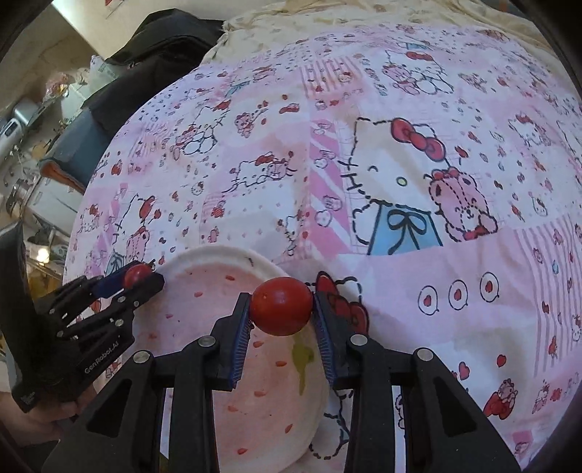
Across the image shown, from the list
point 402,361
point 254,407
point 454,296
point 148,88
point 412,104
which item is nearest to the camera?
point 402,361

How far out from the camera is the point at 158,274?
0.177 meters

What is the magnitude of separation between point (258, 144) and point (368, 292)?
195mm

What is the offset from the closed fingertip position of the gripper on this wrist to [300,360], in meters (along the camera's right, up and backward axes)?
(0.011, -0.039, 0.001)

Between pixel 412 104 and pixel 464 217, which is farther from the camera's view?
pixel 412 104

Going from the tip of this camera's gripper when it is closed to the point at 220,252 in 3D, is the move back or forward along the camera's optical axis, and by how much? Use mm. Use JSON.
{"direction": "forward", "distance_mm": 46}

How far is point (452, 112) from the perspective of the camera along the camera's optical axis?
147mm

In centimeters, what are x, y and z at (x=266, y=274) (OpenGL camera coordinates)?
(-1.1, -2.3, -15.5)

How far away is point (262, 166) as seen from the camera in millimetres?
217

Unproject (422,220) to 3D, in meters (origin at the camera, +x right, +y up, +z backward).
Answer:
(0.094, 0.014, -0.128)

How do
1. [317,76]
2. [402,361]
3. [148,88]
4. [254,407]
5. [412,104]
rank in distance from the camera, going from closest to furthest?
[402,361] → [254,407] → [412,104] → [317,76] → [148,88]

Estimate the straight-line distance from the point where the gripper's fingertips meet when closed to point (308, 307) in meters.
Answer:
0.022

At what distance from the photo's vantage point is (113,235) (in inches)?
10.54

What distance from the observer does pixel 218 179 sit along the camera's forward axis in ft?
0.763

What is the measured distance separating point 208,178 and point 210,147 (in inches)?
2.53

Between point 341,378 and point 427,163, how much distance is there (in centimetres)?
16.2

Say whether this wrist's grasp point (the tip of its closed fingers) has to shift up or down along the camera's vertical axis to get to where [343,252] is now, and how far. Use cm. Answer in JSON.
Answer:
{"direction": "up", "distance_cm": 3.0}

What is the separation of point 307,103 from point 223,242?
0.193 meters

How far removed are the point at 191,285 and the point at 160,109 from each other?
42.0 cm

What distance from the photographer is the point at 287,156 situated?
0.680ft

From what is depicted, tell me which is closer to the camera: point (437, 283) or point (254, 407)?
point (437, 283)

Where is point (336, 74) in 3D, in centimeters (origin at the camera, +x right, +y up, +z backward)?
(7.4, 22.7, -23.6)

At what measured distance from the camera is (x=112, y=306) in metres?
0.126

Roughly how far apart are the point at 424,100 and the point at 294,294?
0.234 metres

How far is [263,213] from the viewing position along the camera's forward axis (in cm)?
18.6

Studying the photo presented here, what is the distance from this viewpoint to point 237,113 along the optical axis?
0.941 ft
